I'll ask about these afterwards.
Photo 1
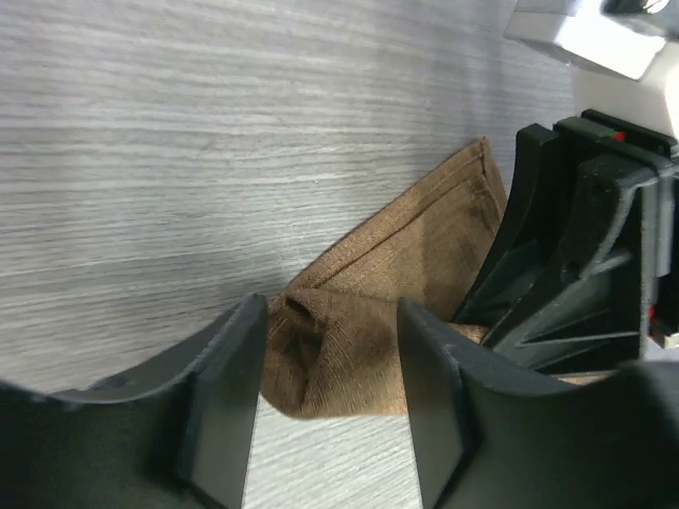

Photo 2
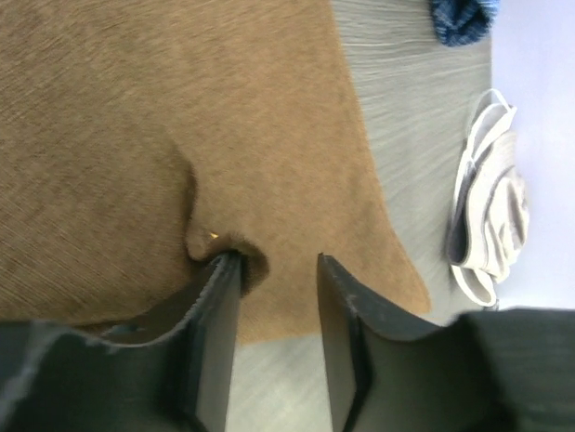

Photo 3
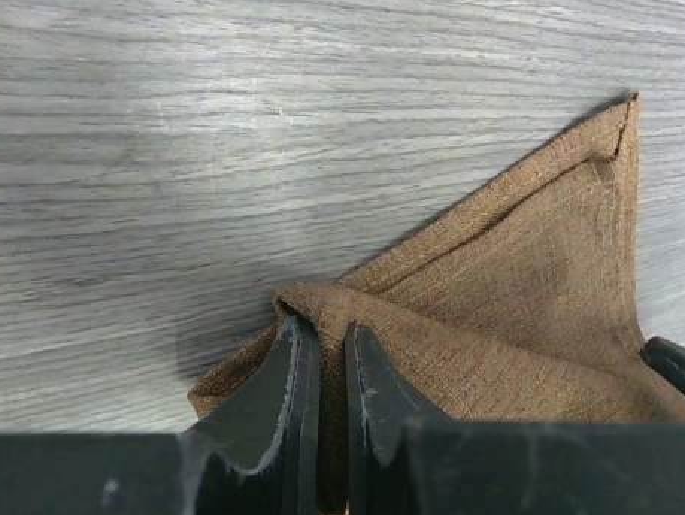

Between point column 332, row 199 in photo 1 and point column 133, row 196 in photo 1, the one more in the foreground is point column 133, row 196 in photo 1.
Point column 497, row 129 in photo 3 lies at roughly 174 millimeters from the camera.
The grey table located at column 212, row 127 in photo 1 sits 159 millimeters from the camera.
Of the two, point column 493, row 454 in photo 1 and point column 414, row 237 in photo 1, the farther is point column 414, row 237 in photo 1.
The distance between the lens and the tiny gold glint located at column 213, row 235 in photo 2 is 165 millimeters.
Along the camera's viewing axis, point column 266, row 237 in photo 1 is 174 millimeters out.
